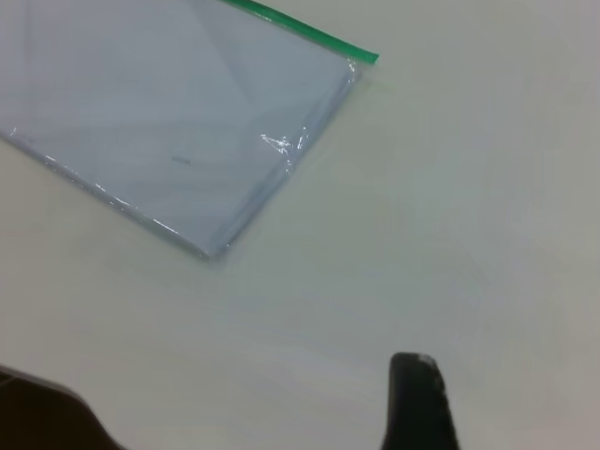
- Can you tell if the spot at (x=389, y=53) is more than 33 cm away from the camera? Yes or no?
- yes
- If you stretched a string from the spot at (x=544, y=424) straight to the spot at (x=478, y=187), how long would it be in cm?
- roughly 18.6 cm
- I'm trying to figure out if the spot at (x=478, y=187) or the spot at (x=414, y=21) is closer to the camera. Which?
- Pretty sure it's the spot at (x=478, y=187).
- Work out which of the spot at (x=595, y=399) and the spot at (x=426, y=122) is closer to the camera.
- The closer one is the spot at (x=595, y=399).
